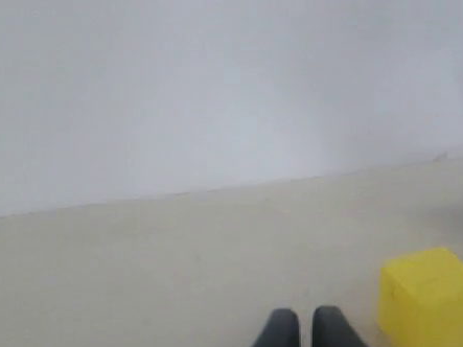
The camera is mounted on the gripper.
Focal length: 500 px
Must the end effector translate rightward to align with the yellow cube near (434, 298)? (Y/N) Y.
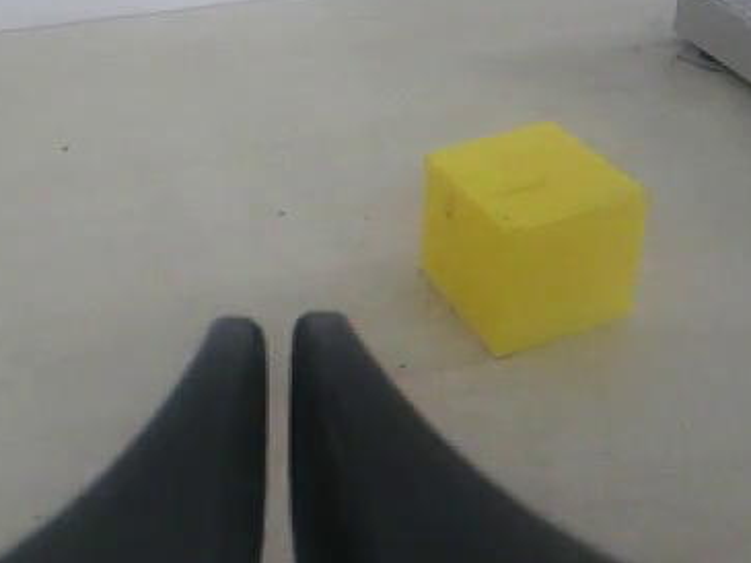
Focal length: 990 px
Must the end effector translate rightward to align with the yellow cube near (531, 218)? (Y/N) Y.
